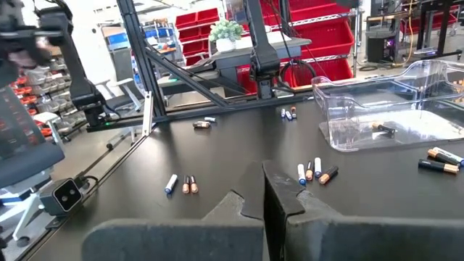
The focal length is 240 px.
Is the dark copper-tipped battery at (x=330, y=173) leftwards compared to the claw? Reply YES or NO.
NO

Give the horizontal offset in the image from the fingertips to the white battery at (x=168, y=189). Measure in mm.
left: 124

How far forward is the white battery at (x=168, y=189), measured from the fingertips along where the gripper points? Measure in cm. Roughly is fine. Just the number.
24

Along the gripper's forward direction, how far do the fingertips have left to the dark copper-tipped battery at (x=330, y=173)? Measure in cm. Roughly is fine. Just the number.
22

